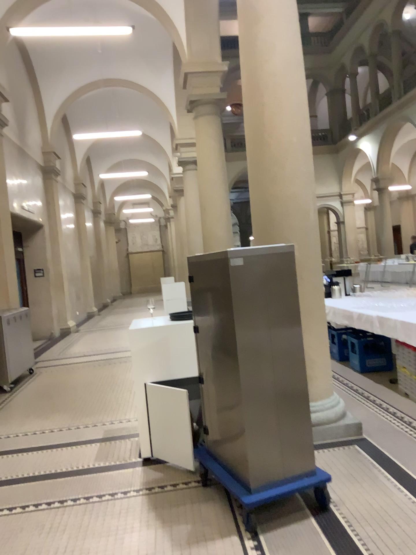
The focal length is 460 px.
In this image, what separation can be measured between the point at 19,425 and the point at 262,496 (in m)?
3.17

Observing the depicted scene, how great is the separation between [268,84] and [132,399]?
11.1 feet

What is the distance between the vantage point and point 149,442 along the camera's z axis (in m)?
3.47

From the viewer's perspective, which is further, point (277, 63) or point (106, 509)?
point (277, 63)

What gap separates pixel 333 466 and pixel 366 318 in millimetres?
2128

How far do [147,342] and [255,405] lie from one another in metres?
1.20

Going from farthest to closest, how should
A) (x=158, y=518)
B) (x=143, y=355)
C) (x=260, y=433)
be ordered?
(x=143, y=355) → (x=158, y=518) → (x=260, y=433)

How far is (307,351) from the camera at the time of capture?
355 cm

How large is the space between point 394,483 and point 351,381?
201 cm

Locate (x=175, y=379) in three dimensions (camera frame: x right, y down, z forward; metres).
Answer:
(-0.24, 0.75, 3.30)

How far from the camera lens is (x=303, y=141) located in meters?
3.54

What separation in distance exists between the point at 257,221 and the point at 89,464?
89.2 inches

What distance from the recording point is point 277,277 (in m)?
2.51

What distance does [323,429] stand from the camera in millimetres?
3482

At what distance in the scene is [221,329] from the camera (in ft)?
8.46

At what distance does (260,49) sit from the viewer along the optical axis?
354cm

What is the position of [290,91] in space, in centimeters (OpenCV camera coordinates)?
(63, -143, 354)

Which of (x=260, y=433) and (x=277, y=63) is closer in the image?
(x=260, y=433)

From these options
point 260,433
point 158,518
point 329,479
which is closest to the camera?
point 260,433

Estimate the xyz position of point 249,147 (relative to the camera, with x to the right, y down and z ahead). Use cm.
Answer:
(33, -104, 369)

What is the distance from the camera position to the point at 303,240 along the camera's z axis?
3598mm

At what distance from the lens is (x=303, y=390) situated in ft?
8.50

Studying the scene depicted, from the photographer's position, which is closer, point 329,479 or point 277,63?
point 329,479
